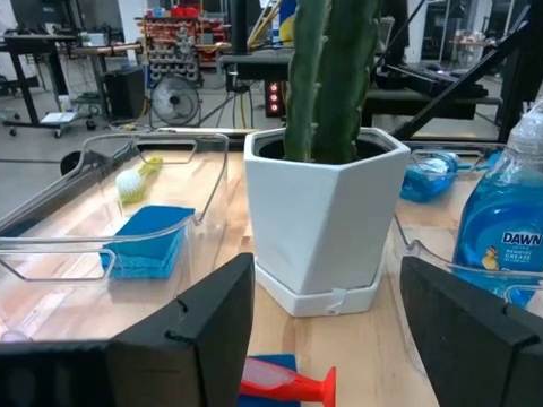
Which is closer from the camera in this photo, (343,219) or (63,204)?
(343,219)

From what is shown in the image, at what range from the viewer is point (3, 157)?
2.818 metres

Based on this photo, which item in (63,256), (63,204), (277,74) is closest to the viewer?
(63,256)

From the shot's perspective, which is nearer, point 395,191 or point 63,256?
point 395,191

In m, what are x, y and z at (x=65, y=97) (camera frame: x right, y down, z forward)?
(-1.860, -0.958, 3.437)

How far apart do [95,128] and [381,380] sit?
3.640 metres

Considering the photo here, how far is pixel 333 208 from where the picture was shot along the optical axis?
0.270 m

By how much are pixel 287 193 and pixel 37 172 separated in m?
2.740

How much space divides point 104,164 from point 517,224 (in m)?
0.566

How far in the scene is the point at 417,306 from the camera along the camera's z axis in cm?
9.1

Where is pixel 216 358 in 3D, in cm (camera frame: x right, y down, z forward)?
(-1.0, 3.0, 7.1)

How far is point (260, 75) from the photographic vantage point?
997 mm

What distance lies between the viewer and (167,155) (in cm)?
67.7

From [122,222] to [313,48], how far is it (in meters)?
0.329

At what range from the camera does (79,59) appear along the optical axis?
136.77 inches

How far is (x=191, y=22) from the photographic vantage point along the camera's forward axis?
3563 millimetres

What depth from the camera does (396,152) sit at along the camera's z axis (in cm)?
28.1
